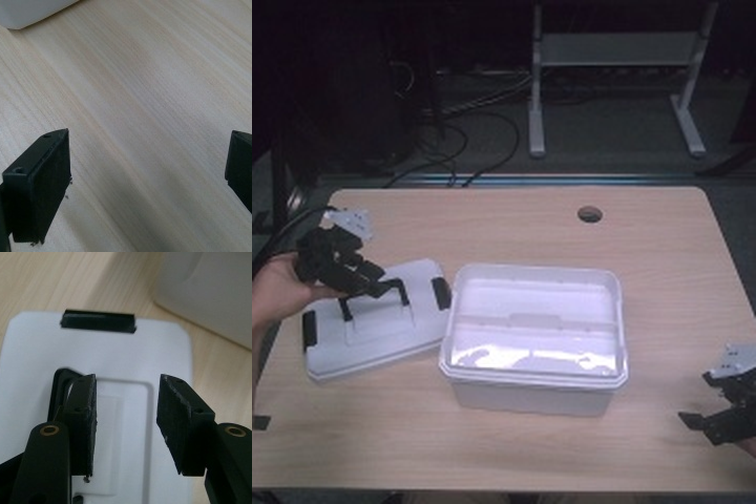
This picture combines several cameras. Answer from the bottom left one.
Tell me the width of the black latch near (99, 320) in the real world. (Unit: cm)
1.7 cm.
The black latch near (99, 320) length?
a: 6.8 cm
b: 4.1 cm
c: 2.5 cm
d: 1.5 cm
a
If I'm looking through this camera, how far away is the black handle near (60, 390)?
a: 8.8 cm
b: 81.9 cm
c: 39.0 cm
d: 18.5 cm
d
